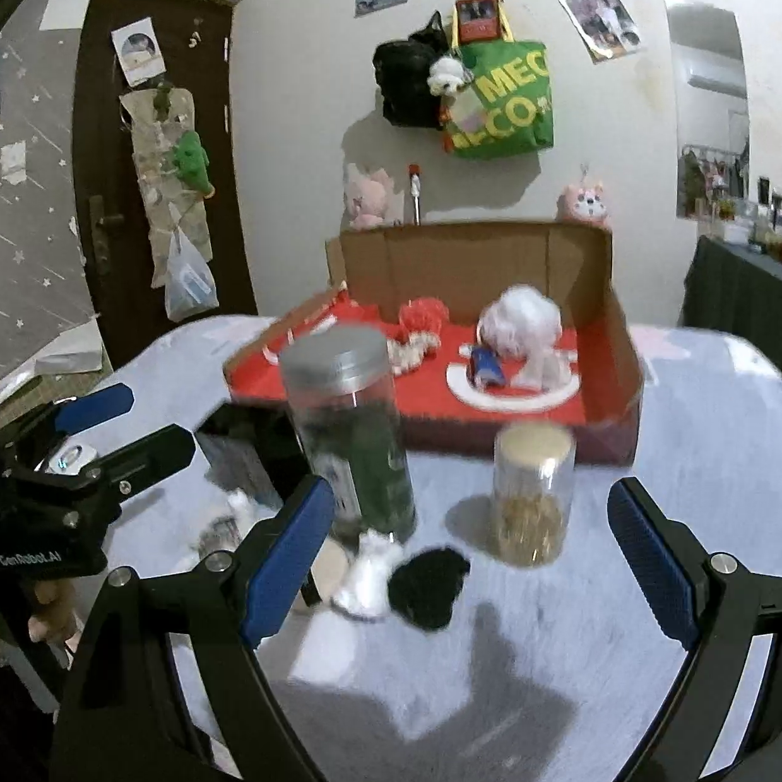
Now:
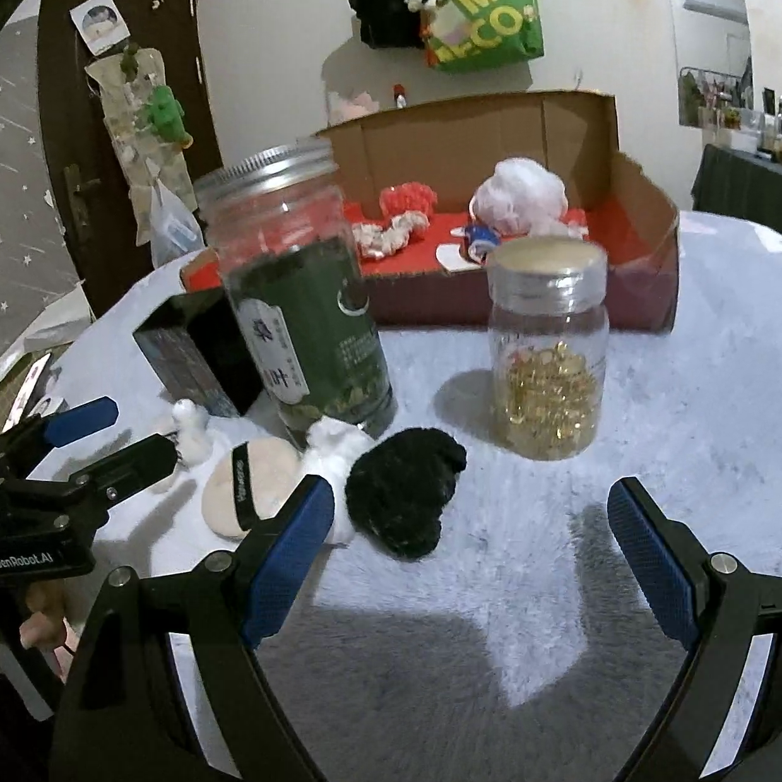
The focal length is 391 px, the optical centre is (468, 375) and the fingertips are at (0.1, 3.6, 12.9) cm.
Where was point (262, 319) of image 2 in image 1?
[334, 468]
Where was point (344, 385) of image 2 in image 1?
[386, 511]
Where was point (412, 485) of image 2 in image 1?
[436, 586]
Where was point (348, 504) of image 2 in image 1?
[389, 595]
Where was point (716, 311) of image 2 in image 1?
[674, 443]
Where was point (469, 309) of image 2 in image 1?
[474, 444]
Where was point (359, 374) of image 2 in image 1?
[396, 504]
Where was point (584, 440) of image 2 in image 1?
[552, 554]
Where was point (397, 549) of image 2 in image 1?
[425, 625]
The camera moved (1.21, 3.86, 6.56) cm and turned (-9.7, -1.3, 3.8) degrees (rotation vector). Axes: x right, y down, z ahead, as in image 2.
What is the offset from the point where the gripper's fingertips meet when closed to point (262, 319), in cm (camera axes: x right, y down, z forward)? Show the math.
In image 1: (334, 468)
Lens distortion: too large to triangulate
Estimated depth ≈ 12.3 cm
Right of the camera ≈ -7.2 cm
Down from the camera ≈ -2.0 cm
From the fingertips = (right, down, depth) − fingertips = (-7.2, -2.0, 12.3) − (0.1, 3.6, 12.9) = (-7.3, -5.6, -0.6) cm
Between the fingers? no
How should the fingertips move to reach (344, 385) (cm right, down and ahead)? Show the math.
In image 1: (386, 511)
Lens distortion: small
Corrected for the turn = (386, 511) rotated by (9.7, 1.3, -3.8) degrees = (405, 444)
Parallax in x = 405 − 344 = 61 px
Pixels from centre = 405 − 468 = -63 px
Depth = (focal length × move right − pixels from centre × move ahead) ÷ parallax = (391 × 1.21 − (-63) × 6.56) ÷ 61 = (473.11 − (-413.28)) ÷ 61 = 886.39 ÷ 61 = 14.5 cm
Right of the camera ≈ -4.8 cm
Down from the camera ≈ 0.4 cm
From the fingertips = (right, down, depth) − fingertips = (-4.8, 0.4, 14.5) − (0.1, 3.6, 12.9) = (-4.9, -3.2, 1.6) cm
Between the fingers? no
